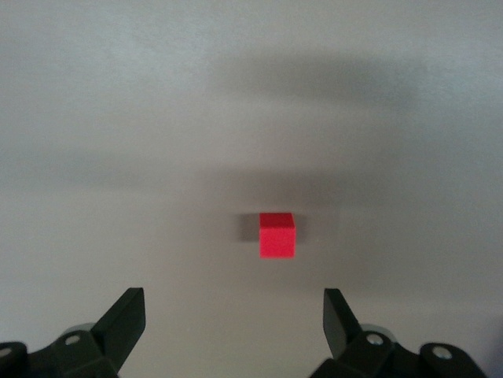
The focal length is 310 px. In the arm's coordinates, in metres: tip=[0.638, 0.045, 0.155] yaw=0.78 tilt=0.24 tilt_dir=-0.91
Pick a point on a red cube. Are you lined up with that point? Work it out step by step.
Red cube: at (277, 224)
Spot straight below the gripper: (247, 205)
Gap right in the image ≈ 0.028 m
Gap up in the image ≈ -0.009 m
Image right, in the arm's axes = (cos(yaw), sin(yaw)) = (cos(0.78), sin(0.78)) = (0.711, 0.703)
Image up, in the arm's axes = (-sin(yaw), cos(yaw)) = (-0.703, 0.711)
Move = gap right × image right + gap up × image up = 0.028 × (0.711, 0.703) + (-0.009) × (-0.703, 0.711) = (0.026, 0.013) m
Goal = tip + move = (0.638, 0.045) + (0.026, 0.013) = (0.664, 0.058) m
Length of the move = √(0.026² + 0.013²) = 0.029 m
Lined up (within 0.02 m)? 0.029 ≥ 0.02, so no
